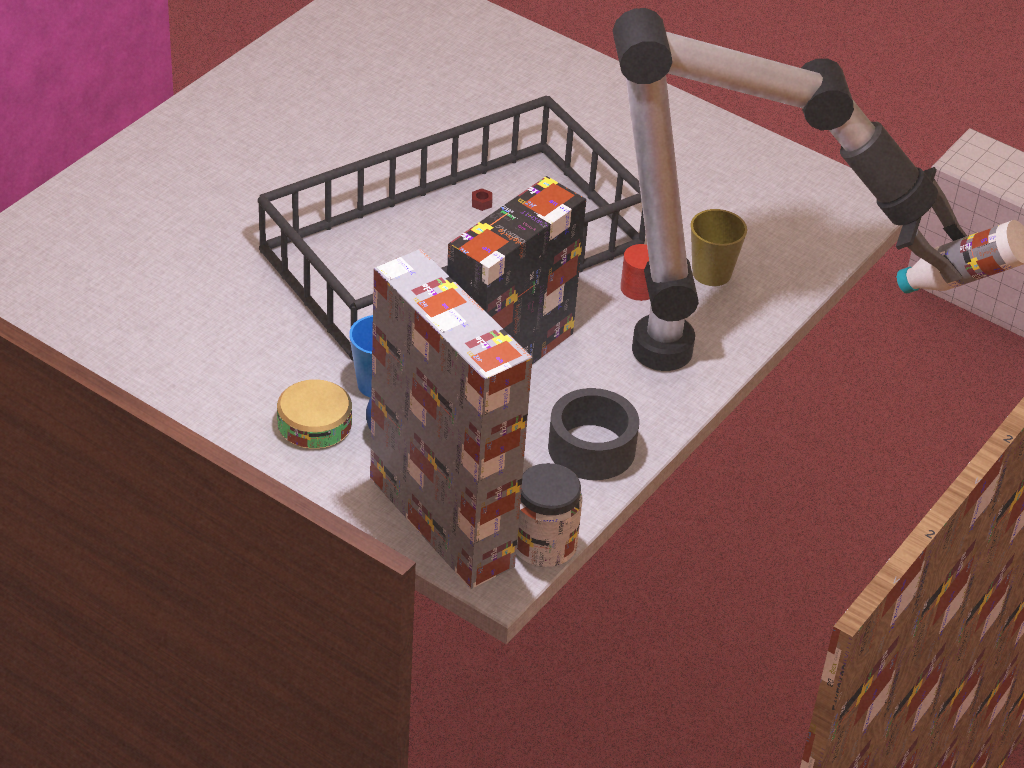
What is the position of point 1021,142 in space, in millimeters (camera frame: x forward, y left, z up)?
(4219, -952, 451)

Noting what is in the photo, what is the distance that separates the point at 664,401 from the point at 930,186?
393 millimetres

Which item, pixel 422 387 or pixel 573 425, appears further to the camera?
pixel 573 425

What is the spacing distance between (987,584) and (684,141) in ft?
2.692

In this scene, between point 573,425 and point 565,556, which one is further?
point 573,425

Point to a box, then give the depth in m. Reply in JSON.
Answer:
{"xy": [448, 416], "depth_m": 2.300}

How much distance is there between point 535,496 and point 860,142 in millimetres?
558

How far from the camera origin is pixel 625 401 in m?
2.571

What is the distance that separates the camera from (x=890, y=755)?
244.1 cm

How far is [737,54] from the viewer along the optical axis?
96.14 inches

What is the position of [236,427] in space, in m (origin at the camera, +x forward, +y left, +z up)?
(2.574, 0.314, -0.050)

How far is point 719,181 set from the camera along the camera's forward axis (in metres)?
2.950

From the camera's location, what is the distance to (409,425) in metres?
2.386

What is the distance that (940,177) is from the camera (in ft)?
12.252

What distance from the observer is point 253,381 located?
103.54 inches

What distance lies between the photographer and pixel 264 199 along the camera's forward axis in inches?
107.54

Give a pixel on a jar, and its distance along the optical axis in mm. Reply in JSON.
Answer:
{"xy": [549, 515], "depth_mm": 2387}

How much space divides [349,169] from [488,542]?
0.618 metres

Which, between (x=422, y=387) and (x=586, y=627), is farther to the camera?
(x=586, y=627)
